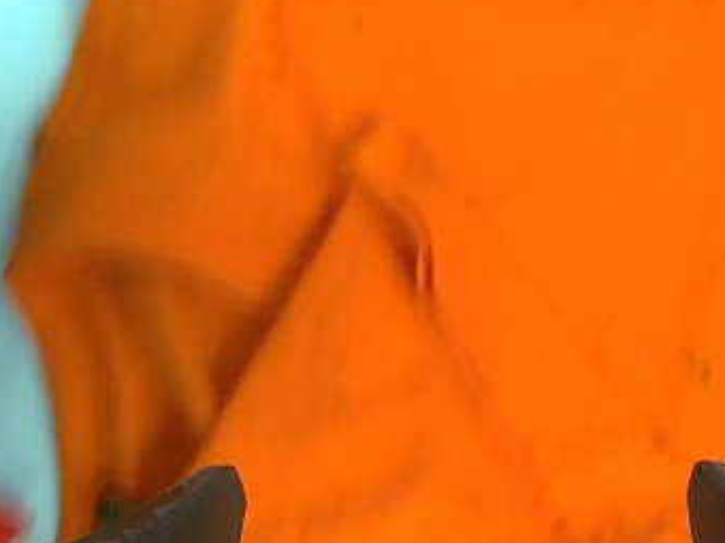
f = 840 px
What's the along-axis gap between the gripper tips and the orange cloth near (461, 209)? 12.6 cm
